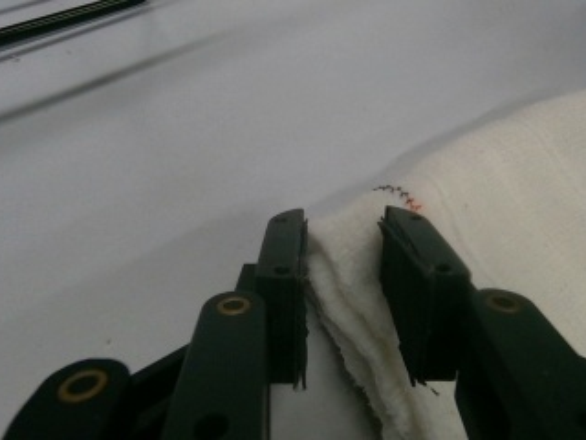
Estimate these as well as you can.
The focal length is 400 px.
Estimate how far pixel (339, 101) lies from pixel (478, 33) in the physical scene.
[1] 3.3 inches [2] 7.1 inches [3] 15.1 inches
[1] 3.3 inches
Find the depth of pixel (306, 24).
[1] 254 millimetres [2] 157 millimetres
[2] 157 millimetres
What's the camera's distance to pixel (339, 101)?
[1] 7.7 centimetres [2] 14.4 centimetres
[2] 14.4 centimetres
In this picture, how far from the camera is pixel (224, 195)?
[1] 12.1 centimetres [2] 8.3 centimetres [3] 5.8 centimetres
[1] 12.1 centimetres
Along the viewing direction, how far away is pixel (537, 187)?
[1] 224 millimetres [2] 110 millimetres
[2] 110 millimetres
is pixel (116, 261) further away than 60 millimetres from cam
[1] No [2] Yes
[2] Yes
